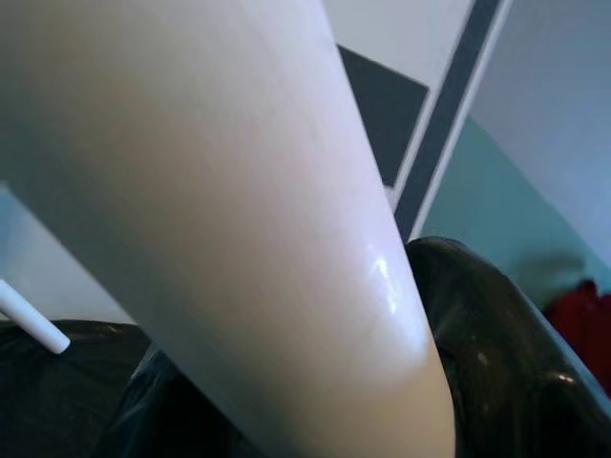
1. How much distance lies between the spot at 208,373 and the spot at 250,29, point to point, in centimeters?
~5 centimeters
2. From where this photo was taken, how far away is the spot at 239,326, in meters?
~0.06 meters
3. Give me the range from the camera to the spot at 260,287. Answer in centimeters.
~6 centimeters
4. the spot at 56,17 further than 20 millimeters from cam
yes
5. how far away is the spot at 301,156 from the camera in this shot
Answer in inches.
~2 inches
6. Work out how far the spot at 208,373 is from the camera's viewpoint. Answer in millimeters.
~64 millimeters
